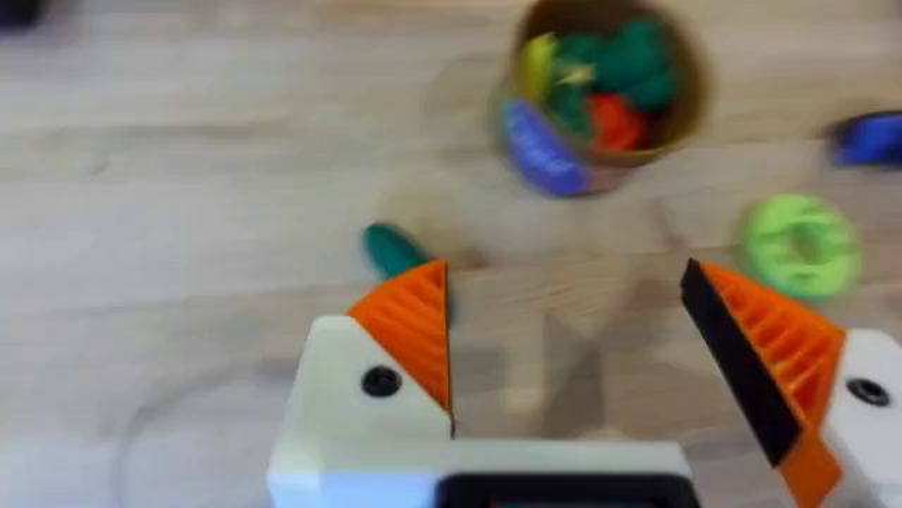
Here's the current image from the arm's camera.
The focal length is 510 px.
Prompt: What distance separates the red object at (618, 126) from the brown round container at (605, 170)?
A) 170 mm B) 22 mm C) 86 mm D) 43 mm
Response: D)

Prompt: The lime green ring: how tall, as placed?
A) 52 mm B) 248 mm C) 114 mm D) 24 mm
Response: D)

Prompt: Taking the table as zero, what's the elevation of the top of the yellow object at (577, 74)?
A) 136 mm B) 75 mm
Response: B)

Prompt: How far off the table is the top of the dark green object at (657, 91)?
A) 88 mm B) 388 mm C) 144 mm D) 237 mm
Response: A)

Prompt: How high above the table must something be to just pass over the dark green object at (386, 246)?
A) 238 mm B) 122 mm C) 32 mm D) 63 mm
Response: C)

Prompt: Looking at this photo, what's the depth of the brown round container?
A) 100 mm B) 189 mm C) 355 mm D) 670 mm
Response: C)

